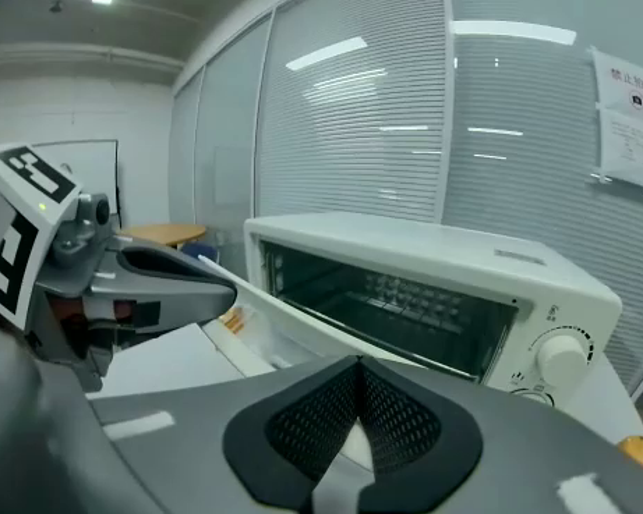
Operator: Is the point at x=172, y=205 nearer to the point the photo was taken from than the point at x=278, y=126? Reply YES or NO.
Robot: NO
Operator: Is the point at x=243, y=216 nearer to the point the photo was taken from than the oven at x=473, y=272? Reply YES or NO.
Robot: NO
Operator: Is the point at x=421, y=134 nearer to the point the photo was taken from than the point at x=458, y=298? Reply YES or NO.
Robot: NO
